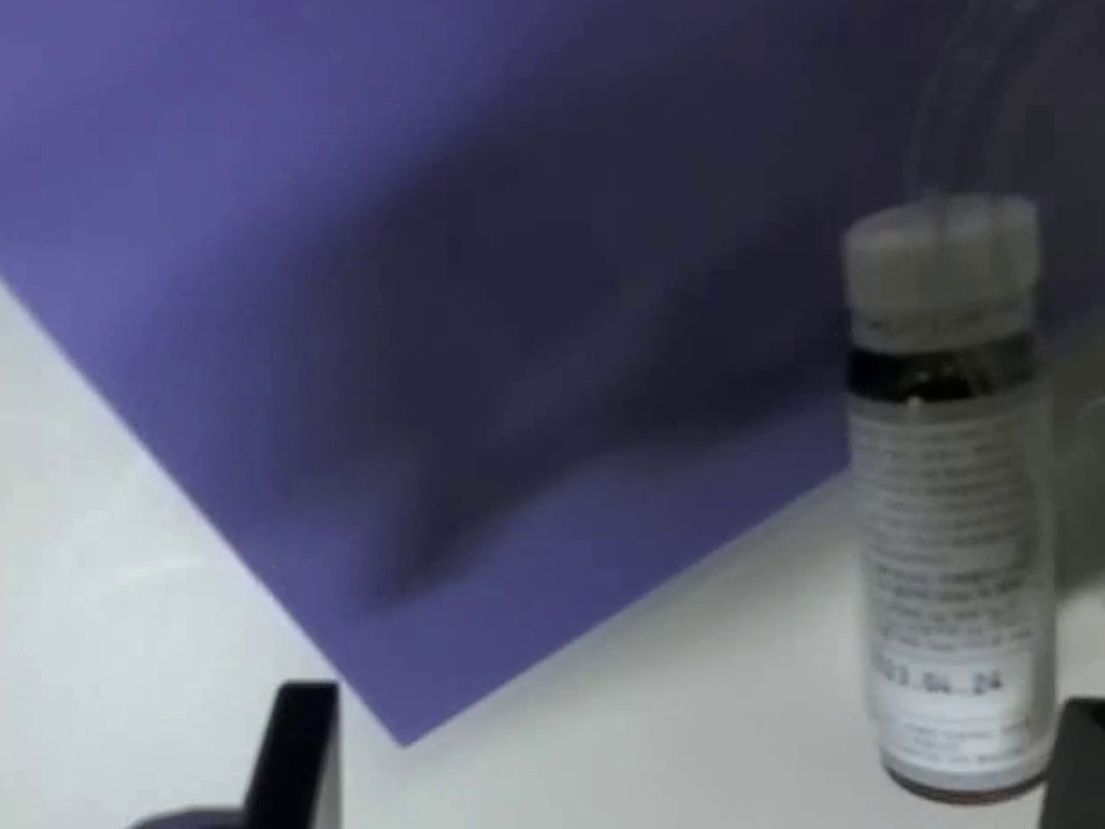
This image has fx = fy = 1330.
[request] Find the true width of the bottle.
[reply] 0.9 inches
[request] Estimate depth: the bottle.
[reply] About 6.5 inches.
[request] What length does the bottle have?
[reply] I'd put the bottle at 3.2 inches.
